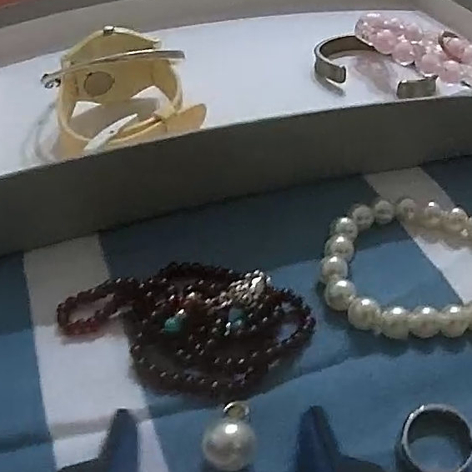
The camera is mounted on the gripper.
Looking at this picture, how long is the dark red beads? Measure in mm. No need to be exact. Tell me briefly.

close to 76 mm

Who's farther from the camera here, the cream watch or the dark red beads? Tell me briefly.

That would be the cream watch.

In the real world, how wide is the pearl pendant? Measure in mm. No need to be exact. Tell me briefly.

About 13 mm, judging by the image.

